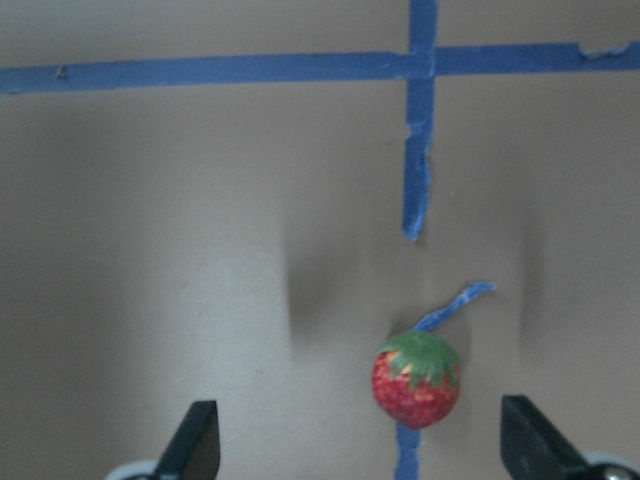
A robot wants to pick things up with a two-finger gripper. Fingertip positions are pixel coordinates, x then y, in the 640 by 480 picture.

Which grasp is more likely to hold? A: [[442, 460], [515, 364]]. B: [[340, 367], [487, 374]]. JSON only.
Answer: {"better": "B", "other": "misses"}

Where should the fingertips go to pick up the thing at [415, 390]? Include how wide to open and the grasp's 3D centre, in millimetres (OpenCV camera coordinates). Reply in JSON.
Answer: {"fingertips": [[343, 383], [487, 356]], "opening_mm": 54, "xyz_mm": [34, 48, 172]}

